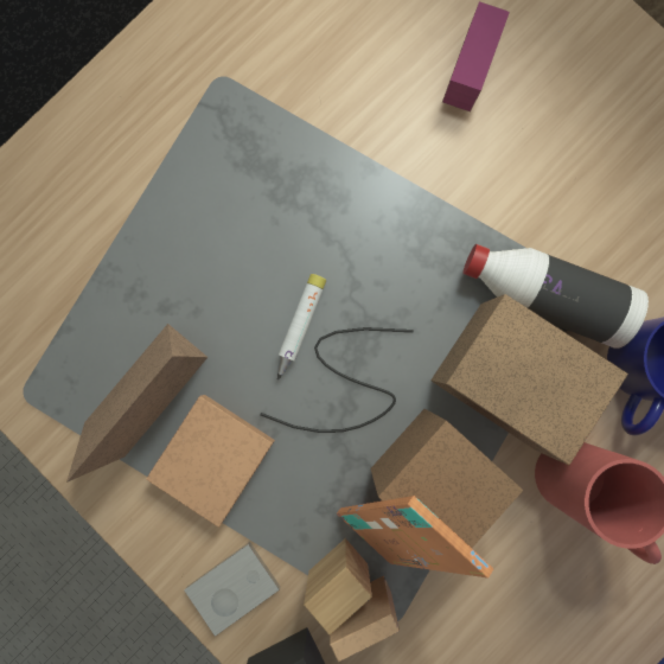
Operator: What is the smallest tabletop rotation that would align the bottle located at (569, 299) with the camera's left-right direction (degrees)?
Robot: 21 deg.
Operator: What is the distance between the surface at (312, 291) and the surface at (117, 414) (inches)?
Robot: 8 in.
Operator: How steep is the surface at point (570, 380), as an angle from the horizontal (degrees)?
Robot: 0 deg.
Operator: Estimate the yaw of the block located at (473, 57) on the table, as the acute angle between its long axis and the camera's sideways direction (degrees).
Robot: 70 deg.
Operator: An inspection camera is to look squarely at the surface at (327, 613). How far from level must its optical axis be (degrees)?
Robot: 90 deg.
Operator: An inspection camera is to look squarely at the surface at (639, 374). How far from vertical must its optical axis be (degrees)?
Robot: 89 deg.
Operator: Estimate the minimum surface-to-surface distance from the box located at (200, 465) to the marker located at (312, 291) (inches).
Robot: 2 in.
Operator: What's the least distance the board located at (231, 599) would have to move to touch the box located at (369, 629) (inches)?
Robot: 2 in.
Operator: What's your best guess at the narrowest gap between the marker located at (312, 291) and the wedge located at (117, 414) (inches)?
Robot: 3 in.
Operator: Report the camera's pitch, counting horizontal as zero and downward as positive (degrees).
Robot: 87 deg.
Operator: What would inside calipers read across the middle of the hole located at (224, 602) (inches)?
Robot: 1 in.
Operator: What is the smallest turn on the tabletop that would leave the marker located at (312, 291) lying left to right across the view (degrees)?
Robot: 68 deg.
